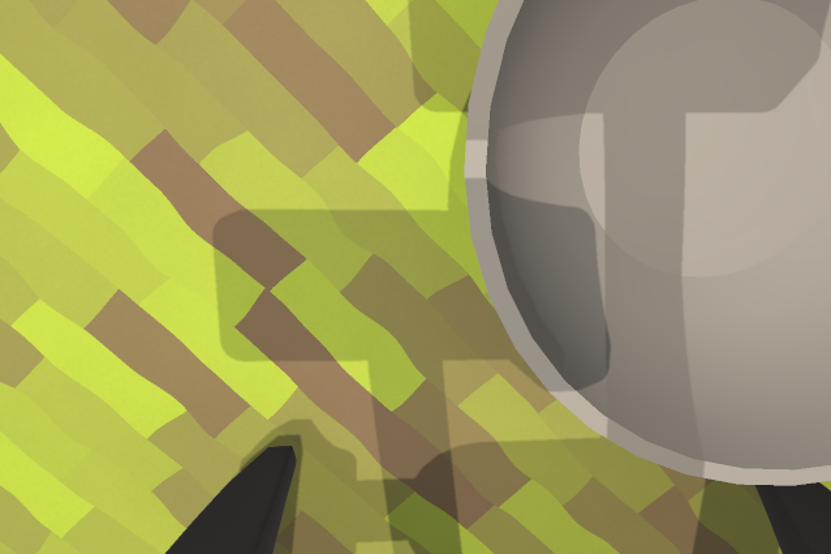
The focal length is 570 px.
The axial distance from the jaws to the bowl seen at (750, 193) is 3.1 centimeters.
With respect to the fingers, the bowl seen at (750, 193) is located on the right.
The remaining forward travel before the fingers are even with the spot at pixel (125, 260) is 2.0 centimeters.
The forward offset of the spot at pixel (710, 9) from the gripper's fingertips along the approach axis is 4.2 centimeters.
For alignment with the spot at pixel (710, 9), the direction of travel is right.
